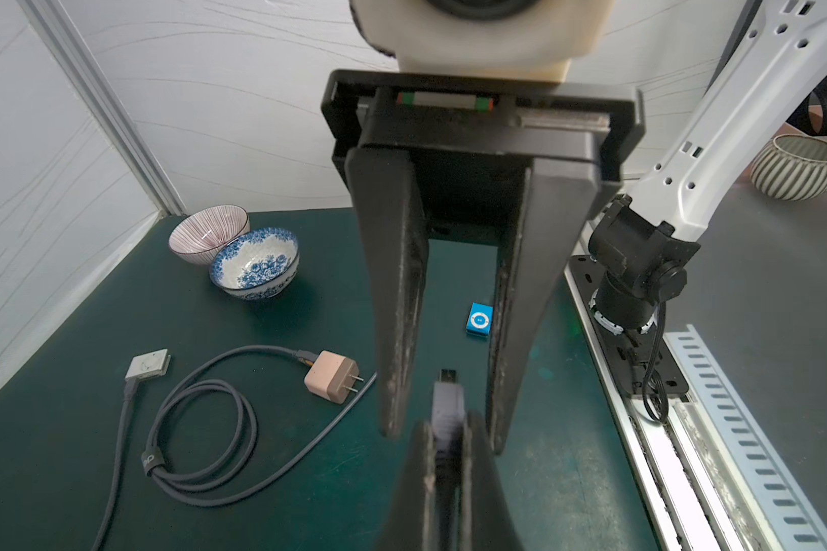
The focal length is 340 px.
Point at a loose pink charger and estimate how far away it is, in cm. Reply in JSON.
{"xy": [332, 376], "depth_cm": 37.1}
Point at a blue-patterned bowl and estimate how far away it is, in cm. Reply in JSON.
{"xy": [254, 264], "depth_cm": 52.0}
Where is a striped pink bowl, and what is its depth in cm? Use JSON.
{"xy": [207, 231], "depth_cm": 55.6}
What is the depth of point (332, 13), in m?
0.493
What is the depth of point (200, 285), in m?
0.524
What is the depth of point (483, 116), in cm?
10.3
